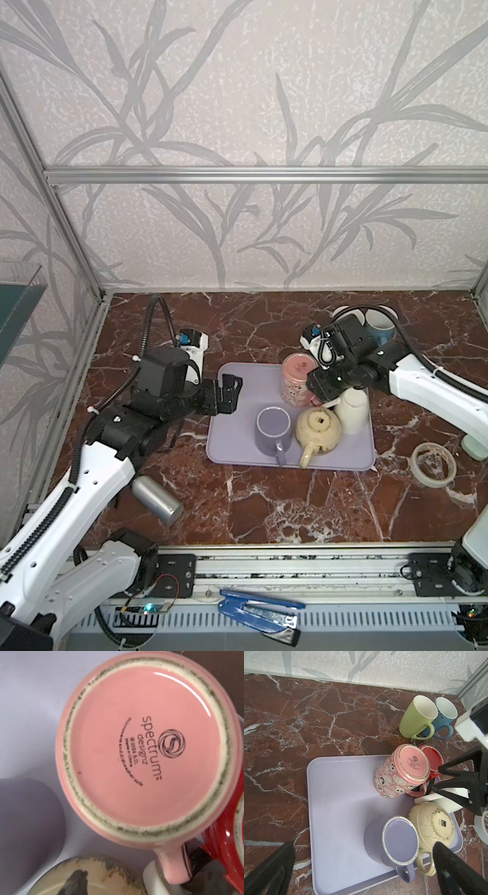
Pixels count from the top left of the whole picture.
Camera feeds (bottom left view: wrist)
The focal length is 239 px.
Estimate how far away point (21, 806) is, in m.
0.166
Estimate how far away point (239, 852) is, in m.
0.125
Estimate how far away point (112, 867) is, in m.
0.164
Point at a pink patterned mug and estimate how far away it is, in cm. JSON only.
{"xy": [147, 748], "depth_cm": 10.8}
